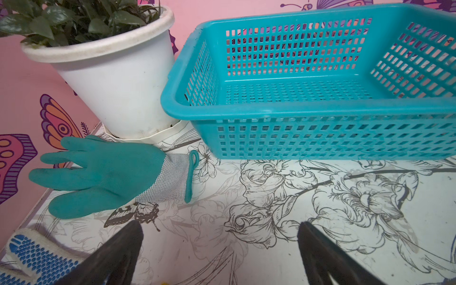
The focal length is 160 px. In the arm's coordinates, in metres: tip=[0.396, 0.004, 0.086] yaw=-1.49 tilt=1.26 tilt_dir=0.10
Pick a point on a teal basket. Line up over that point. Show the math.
Teal basket: at (333, 83)
Where the gripper would land: (227, 259)
Offset right in the image ≈ 0.217 m
Offset up in the image ≈ 0.258 m
Image right, in the arm's axes = (cos(yaw), sin(yaw)) = (cos(-1.49), sin(-1.49)) = (0.081, -0.997)
Image up, in the arm's axes = (-sin(yaw), cos(yaw)) = (0.997, 0.081)
Move = offset right × image right + offset up × image up = 0.217 × (0.081, -0.997) + 0.258 × (0.997, 0.081) = (0.275, -0.195) m
Goal = tip + move = (0.396, 0.004) + (0.275, -0.195) = (0.671, -0.191) m
Length of the move = √(0.275² + (-0.195)²) = 0.337 m
Lined up to begin with (within 0.02 m)? 0.337 ≥ 0.02, so no
